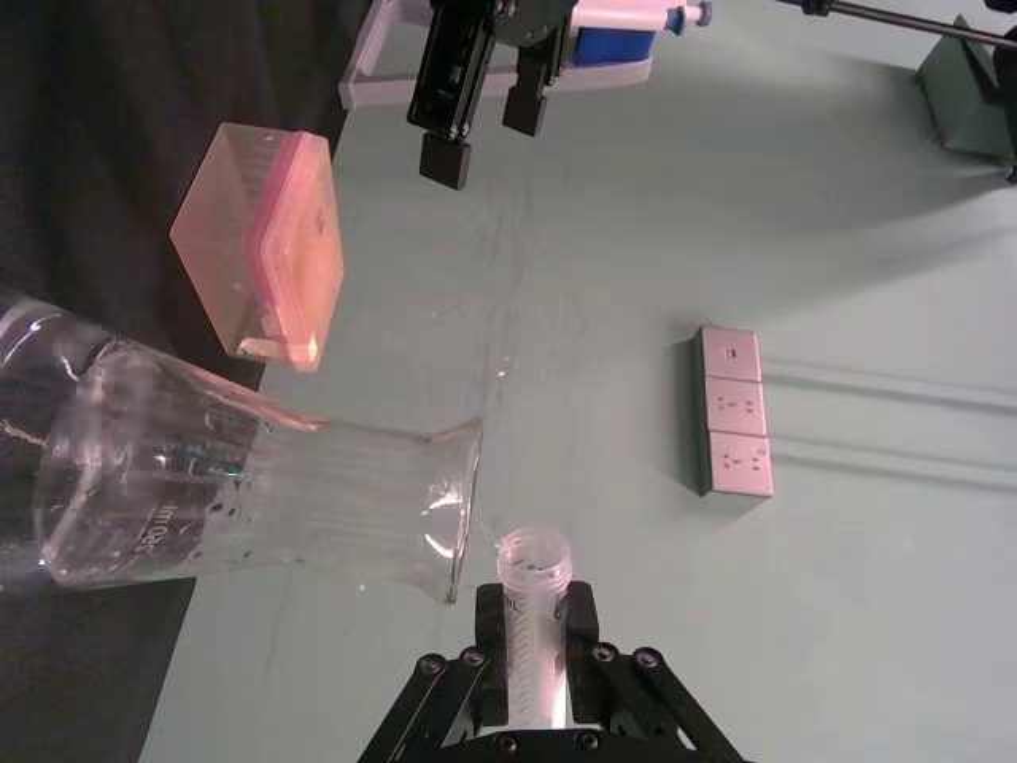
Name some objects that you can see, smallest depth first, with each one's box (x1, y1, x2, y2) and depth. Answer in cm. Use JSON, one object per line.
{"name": "clear plastic box", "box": [170, 122, 343, 370], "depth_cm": 28.9}
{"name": "blue plastic object", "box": [572, 29, 655, 67], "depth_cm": 53.8}

